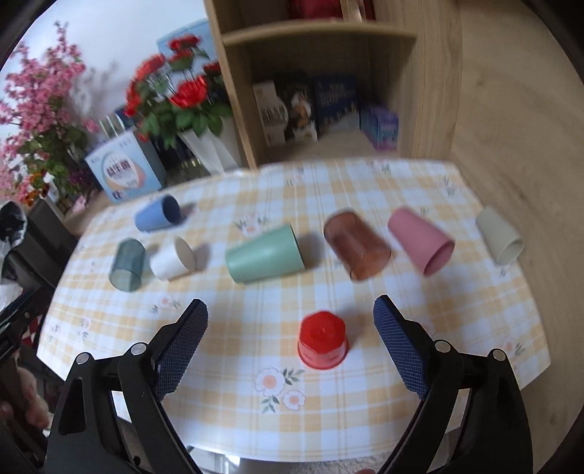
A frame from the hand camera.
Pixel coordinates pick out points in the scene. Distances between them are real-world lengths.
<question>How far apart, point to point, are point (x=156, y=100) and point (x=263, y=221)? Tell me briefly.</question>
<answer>approx 36.4 centimetres</answer>
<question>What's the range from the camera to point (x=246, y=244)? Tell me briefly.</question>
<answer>Around 32.9 centimetres.</answer>
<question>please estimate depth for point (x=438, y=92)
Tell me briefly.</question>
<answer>Somewhere near 35.9 centimetres.</answer>
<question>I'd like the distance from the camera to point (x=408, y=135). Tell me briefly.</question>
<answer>Looks like 49.4 centimetres.</answer>
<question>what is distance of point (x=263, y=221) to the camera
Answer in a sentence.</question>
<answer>I'd say 43.9 centimetres.</answer>
